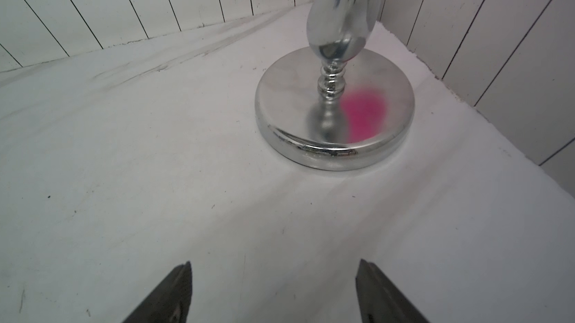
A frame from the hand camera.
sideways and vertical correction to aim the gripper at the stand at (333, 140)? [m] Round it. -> Right: 0.05 m; up: 0.01 m
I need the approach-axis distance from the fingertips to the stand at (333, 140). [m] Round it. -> ~0.11 m
